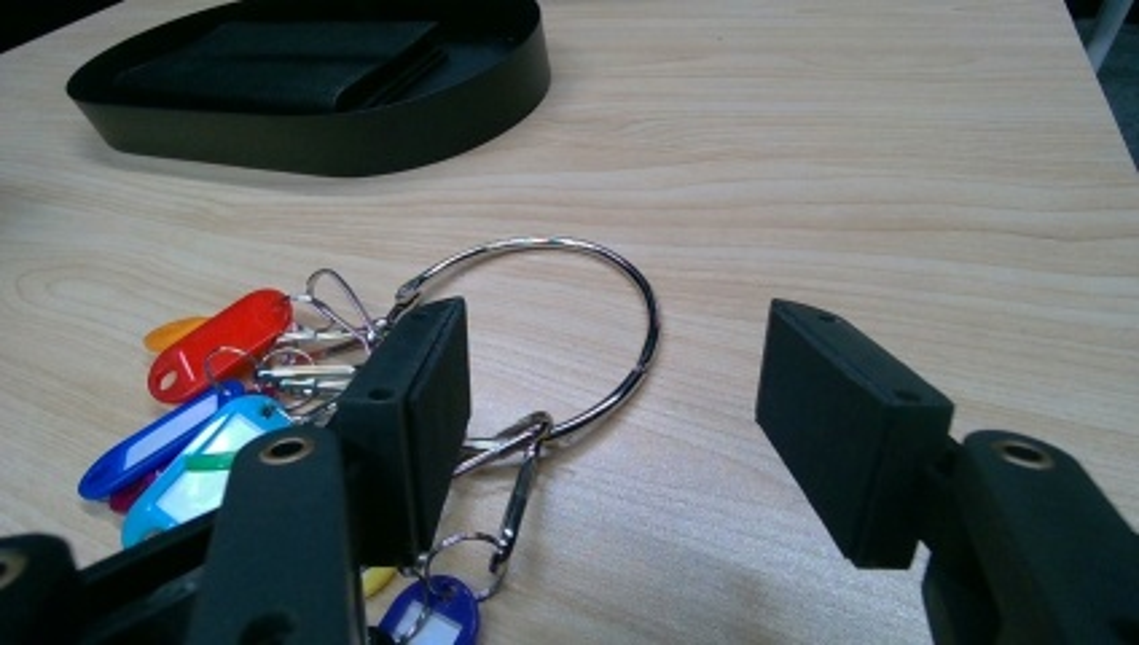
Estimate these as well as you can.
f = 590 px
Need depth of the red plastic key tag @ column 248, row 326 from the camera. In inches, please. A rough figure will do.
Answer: 7 in, roughly.
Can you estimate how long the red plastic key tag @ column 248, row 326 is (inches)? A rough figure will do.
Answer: Approximately 2 in.
